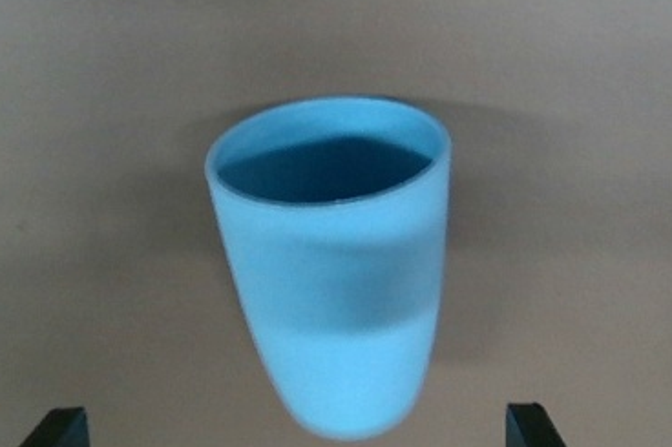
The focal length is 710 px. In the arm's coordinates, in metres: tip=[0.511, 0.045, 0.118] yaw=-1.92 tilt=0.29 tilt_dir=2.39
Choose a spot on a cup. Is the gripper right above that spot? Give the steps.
Cup: at (338, 270)
Where the gripper would land: (328, 295)
Error right in the picture ≈ 0.003 m
Error up in the picture ≈ 0.009 m
Picture right, in the arm's axes = (cos(yaw), sin(yaw)) = (cos(-1.92), sin(-1.92)) = (-0.342, -0.940)
Picture up, in the arm's axes = (-sin(yaw), cos(yaw)) = (0.940, -0.342)
Move = error right × picture right + error up × picture up = 0.003 × (-0.342, -0.940) + 0.009 × (0.940, -0.342) = (0.007, -0.006) m
Goal = tip + move = (0.511, 0.045) + (0.007, -0.006) = (0.518, 0.039) m
Length of the move = √(0.007² + (-0.006)²) = 0.009 m
Lined up (within 0.02 m)? 0.009 < 0.02, so yes
